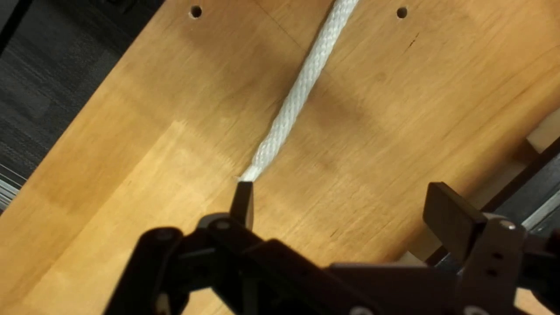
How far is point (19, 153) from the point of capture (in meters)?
1.062

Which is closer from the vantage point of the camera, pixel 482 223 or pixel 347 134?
pixel 482 223

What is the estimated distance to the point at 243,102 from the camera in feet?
0.959

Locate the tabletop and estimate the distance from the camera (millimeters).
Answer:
(345, 140), 305 millimeters

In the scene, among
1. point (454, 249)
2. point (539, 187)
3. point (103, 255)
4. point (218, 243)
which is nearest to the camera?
point (218, 243)

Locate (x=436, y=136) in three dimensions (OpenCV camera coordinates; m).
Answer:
(0.149, -0.022, 0.307)

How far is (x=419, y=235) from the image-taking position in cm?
33.7

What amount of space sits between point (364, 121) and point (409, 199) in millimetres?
95

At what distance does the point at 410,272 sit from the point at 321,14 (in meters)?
0.239

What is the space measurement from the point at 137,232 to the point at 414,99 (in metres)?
0.299

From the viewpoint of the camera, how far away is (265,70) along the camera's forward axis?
0.936 ft

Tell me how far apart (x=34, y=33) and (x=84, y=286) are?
0.960m

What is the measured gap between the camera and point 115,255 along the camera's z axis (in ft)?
1.086

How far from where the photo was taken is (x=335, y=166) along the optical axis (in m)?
0.312

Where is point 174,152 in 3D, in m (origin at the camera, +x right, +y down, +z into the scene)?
(-0.101, -0.007, 0.303)

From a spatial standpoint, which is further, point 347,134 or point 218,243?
point 347,134

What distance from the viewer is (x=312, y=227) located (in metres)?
0.330

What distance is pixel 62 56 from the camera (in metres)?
0.983
